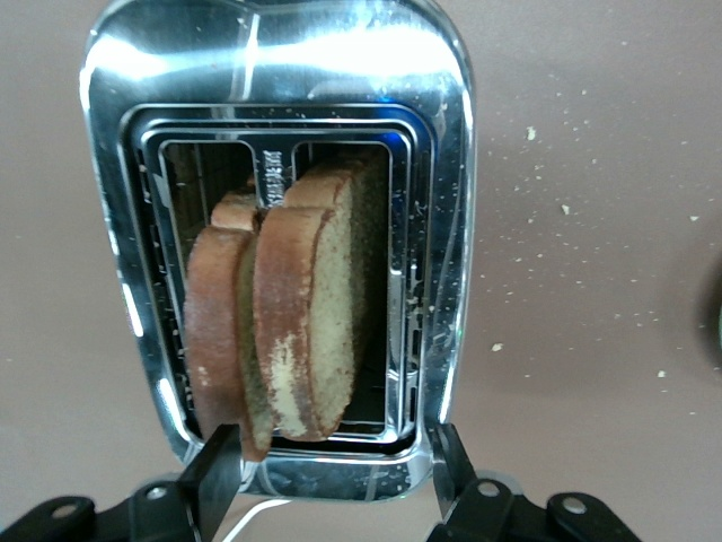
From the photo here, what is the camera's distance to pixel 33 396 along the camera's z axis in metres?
0.472

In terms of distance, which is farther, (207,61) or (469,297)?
(469,297)

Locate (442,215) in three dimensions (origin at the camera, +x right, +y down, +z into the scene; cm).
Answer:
(3.0, -2.3, 16.7)

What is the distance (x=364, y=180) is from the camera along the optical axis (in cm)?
17.6

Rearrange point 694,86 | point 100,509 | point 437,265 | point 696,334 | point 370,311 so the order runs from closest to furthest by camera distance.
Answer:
point 437,265 < point 370,311 < point 694,86 < point 696,334 < point 100,509

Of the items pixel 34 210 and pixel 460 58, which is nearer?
pixel 460 58

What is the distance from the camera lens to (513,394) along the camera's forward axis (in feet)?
1.369

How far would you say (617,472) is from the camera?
447mm

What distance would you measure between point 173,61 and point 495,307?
311 millimetres

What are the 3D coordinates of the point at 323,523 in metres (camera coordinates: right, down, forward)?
(-0.050, 0.295, 0.518)

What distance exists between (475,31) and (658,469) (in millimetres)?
450

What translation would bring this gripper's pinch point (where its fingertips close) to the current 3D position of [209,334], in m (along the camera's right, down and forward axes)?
(-0.041, -0.043, -0.019)

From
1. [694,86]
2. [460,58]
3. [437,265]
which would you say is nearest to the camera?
[460,58]

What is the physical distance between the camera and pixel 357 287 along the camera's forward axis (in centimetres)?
18.3

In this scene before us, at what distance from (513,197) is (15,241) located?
1.441 ft

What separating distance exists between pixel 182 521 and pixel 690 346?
0.435 m

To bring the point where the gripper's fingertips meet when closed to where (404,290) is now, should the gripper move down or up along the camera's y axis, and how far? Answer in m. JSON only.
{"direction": "up", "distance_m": 0.056}

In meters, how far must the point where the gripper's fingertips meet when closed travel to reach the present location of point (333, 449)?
0.064

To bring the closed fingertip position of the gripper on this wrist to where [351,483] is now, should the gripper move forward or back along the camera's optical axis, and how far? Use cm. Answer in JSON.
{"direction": "forward", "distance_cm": 6.5}

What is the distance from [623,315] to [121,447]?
538mm

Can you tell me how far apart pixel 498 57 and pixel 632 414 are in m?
0.348

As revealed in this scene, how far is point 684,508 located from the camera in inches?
18.10

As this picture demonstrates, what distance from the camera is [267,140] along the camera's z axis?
0.161 meters

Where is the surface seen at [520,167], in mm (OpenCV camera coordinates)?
(119, -83, 333)

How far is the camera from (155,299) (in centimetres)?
19.1

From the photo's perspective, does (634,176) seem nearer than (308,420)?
No

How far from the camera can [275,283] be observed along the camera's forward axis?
0.136 m
